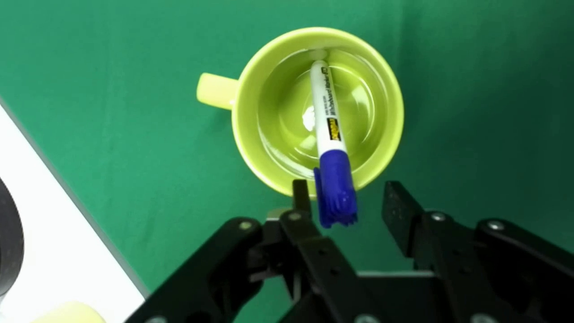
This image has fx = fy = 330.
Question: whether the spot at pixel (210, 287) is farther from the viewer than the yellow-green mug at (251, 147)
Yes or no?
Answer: no

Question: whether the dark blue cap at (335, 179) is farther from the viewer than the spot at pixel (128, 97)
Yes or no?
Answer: no

